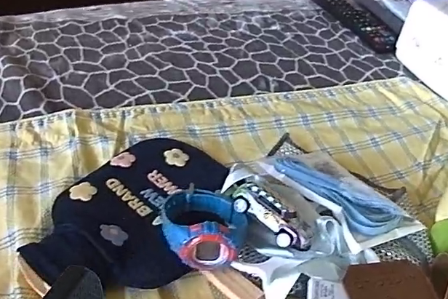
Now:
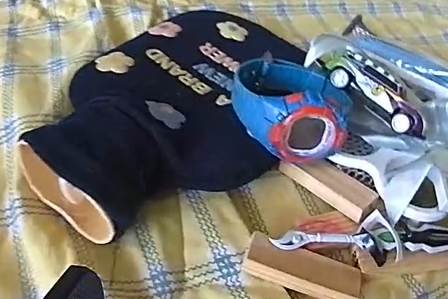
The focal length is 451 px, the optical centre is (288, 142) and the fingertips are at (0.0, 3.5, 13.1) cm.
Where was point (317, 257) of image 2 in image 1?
out of view
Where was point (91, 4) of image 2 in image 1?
[71, 132]
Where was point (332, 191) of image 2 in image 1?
[229, 290]
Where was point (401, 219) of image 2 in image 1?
out of view
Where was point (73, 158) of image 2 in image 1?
[47, 268]
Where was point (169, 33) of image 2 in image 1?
[125, 164]
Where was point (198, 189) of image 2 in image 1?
[136, 287]
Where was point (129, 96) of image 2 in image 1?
[87, 222]
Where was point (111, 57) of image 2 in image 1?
[81, 186]
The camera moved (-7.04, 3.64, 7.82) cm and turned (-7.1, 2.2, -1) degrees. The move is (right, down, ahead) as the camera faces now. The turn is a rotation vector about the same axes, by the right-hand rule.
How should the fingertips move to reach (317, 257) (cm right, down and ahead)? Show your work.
In image 1: out of view, so can't triangulate
Depth by eye ≈ 18.5 cm
Right of the camera = (x - centre x) * depth / focal length = (317 - 288) * 18.5 / 451 = 1.2 cm
Down from the camera = (y - centre y) * depth / focal length = (257 - 142) * 18.5 / 451 = 4.7 cm
Offset = (right, down, depth) - fingertips = (1.2, 4.7, 18.5) - (0.0, 3.5, 13.1) = (1.2, 1.2, 5.4) cm
Is that point where the fingertips would close? no
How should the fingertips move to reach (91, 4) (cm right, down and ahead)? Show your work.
In image 1: (71, 132)
Lens distortion: too large to triangulate
Depth by eye ≈ 27.1 cm
Right of the camera ≈ -13.2 cm
Down from the camera ≈ -9.3 cm
Offset = (right, down, depth) - fingertips = (-13.2, -9.3, 27.1) - (0.0, 3.5, 13.1) = (-13.2, -12.8, 14.0) cm
Is that point where the fingertips would close? no
